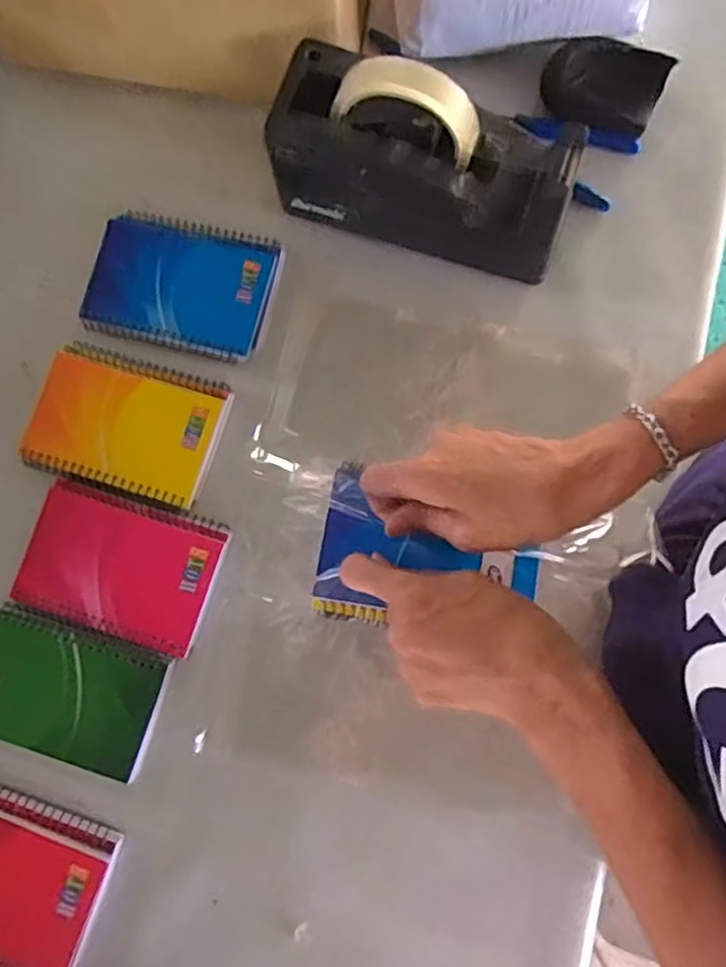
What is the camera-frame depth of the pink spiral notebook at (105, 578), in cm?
47.2
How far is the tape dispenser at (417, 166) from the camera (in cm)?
46.4
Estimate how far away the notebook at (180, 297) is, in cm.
50.7
